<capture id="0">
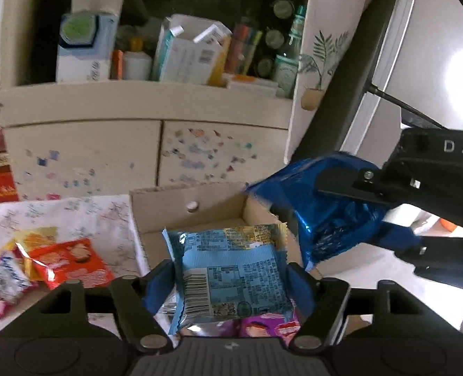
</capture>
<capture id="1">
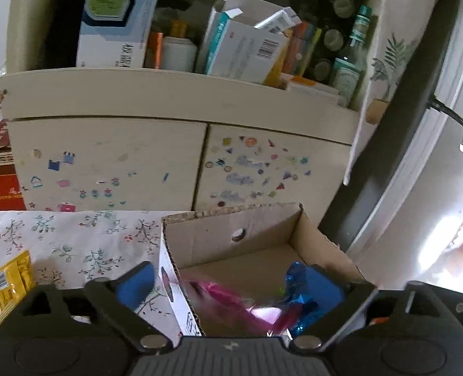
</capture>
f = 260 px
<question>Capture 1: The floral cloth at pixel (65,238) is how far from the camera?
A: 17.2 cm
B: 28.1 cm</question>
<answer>B</answer>
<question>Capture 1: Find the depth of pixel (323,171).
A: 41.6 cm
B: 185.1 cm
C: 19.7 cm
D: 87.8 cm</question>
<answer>A</answer>
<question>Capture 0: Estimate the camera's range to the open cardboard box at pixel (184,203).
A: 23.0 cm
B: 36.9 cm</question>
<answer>B</answer>
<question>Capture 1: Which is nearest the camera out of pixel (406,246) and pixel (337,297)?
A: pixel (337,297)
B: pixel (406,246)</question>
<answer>A</answer>
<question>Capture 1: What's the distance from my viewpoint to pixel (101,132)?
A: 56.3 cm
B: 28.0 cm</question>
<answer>B</answer>
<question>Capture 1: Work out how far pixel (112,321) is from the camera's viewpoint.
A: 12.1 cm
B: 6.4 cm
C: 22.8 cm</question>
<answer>B</answer>
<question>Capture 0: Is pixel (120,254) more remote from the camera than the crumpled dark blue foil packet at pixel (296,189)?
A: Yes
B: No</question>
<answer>A</answer>
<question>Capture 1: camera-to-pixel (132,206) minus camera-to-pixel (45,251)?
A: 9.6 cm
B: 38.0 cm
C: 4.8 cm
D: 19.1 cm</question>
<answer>A</answer>
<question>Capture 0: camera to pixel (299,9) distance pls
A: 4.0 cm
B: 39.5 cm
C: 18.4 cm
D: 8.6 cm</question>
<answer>B</answer>
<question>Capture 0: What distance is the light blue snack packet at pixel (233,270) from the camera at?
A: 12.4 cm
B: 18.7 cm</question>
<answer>A</answer>
